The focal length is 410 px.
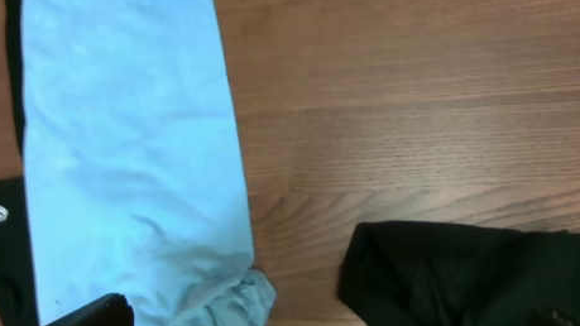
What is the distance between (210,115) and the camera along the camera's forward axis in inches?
17.54

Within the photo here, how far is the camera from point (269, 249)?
0.420 meters

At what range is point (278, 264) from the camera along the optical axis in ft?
1.367

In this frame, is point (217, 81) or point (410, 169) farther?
point (217, 81)

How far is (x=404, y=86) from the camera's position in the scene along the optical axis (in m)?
0.422

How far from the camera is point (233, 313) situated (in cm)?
39.3

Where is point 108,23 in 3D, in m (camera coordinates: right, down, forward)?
(-0.194, -0.150, 0.464)

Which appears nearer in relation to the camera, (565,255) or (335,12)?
(565,255)

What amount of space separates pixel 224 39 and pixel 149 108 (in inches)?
4.27

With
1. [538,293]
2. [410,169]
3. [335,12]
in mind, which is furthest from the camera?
[335,12]

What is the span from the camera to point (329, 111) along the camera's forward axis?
0.431 meters

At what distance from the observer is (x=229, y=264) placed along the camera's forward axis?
1.360 ft

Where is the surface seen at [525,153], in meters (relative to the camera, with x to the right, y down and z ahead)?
(0.237, -0.010, 0.393)

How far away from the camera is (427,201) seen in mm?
402

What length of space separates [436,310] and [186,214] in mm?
260

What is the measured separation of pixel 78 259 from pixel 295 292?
0.707ft

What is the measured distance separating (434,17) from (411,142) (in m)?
0.138

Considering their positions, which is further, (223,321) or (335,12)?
(335,12)

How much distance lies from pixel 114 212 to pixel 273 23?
0.845 feet

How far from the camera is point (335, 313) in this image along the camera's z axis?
15.78 inches

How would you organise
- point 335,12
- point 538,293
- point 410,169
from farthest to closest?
1. point 335,12
2. point 410,169
3. point 538,293

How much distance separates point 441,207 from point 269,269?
0.184 metres

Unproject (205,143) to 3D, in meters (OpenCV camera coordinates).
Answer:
(-0.087, -0.020, 0.441)
